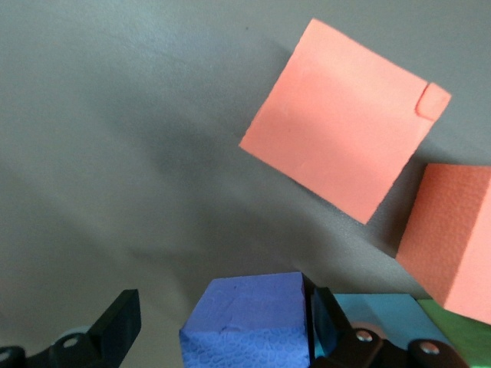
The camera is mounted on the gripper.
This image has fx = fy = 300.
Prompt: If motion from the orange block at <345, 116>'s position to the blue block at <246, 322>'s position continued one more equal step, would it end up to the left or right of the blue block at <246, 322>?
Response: left

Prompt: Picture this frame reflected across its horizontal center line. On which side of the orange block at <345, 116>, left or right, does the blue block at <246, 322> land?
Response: left

